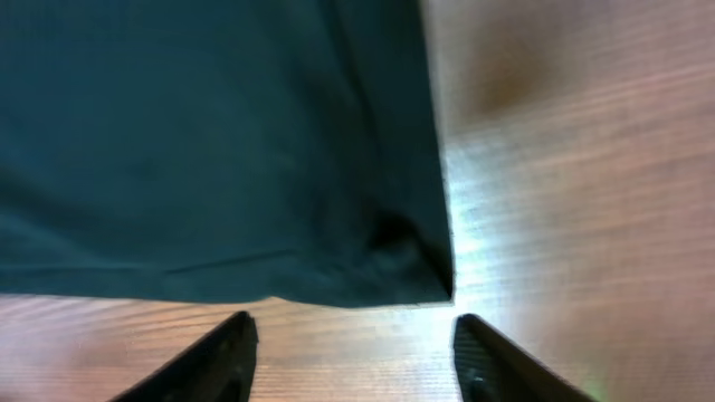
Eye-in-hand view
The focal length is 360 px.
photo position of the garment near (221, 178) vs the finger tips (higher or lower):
higher
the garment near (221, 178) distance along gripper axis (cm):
7.2
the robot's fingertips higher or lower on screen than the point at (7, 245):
lower
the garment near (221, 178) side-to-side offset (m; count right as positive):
-0.057
